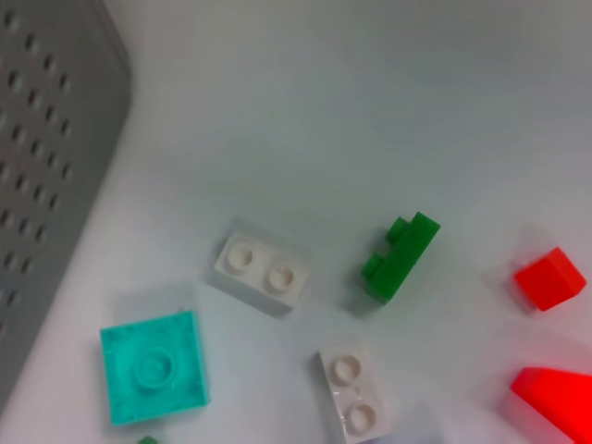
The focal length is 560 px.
**Question:** Give the depth of the spot at pixel column 336, row 99 relative to the camera. (Unit: cm)
**Answer:** Roughly 21.7cm

**Question:** Quick one: depth of the spot at pixel column 185, row 253 in cm?
**Answer:** Roughly 20.6cm

**Question:** How far from the spot at pixel column 248, row 92 is the spot at pixel column 185, row 253 in cm?
**Answer:** Roughly 6.7cm

**Question:** What distance is the spot at pixel column 248, row 92 from the camera at in cm?
**Answer:** Roughly 21.9cm

**Question:** Estimate the distance between the camera and the spot at pixel column 131, row 20. (Unit: cm)
**Answer:** Roughly 22.6cm

